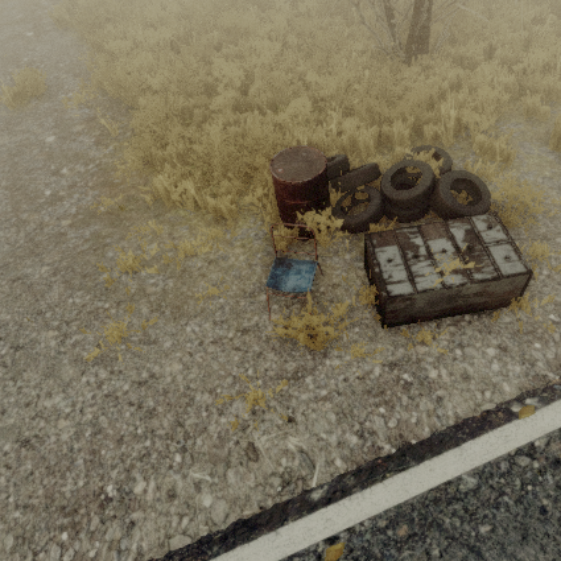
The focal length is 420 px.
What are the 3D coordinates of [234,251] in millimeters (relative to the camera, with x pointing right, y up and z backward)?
(-495, 345, -4789)

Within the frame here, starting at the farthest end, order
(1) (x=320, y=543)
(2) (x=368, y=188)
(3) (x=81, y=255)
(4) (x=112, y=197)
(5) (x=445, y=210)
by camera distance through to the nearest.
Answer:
(4) (x=112, y=197)
(3) (x=81, y=255)
(2) (x=368, y=188)
(5) (x=445, y=210)
(1) (x=320, y=543)

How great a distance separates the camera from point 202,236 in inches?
193

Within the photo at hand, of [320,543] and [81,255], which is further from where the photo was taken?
[81,255]

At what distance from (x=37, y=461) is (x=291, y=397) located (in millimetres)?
2096

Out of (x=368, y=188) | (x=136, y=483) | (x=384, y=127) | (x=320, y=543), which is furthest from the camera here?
(x=384, y=127)

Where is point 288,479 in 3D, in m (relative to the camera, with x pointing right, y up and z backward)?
(0.08, -1.47, -3.31)

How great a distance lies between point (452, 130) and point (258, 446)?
176 inches

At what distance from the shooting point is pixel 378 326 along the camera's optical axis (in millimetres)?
3955

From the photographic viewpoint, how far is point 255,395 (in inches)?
143

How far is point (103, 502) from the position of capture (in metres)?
3.48

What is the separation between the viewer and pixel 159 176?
542cm

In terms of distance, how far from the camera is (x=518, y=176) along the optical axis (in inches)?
189

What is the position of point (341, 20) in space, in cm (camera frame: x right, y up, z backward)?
(123, 524, -798)

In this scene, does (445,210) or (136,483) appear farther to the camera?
(445,210)

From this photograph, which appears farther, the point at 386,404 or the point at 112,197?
the point at 112,197

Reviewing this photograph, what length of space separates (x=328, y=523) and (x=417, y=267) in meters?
2.07

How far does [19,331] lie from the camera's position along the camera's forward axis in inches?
181

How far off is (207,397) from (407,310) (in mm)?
1898

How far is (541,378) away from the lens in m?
3.38

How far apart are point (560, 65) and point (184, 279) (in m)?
6.28

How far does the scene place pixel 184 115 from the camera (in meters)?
6.87

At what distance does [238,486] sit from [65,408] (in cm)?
174
